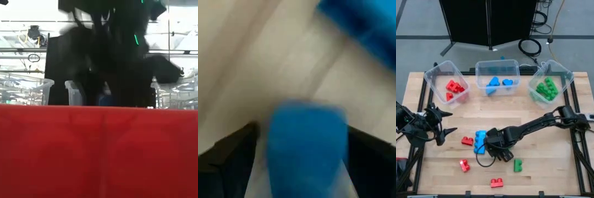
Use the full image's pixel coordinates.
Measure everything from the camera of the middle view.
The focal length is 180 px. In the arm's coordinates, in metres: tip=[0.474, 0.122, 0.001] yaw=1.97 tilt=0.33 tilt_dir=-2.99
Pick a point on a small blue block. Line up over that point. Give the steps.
Small blue block: at (306, 144)
Going straight down, the gripper lands at: (297, 129)
Error right in the image ≈ 0.001 m
Error up in the image ≈ -0.004 m
Image right, in the arm's axes = (cos(yaw), sin(yaw)) = (cos(1.97), sin(1.97)) = (-0.389, 0.921)
Image up, in the arm's axes = (-sin(yaw), cos(yaw)) = (-0.921, -0.389)
Move = error right · image right + error up · image up = 0.001 · (-0.389, 0.921) + (-0.004) · (-0.921, -0.389) = (0.003, 0.002) m
Goal = tip + move = (0.474, 0.122) + (0.003, 0.002) = (0.477, 0.124) m
Length of the move = √(0.003² + 0.002²) = 0.004 m
Already lined up (within 0.02 m)? 0.004 < 0.02, so yes
